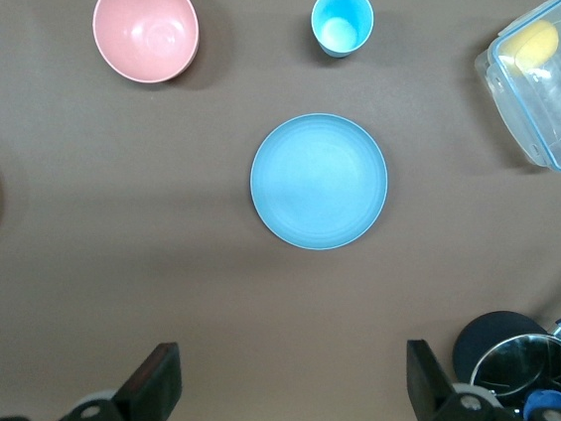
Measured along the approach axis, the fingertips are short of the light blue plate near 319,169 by 427 mm.
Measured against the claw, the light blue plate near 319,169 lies right.
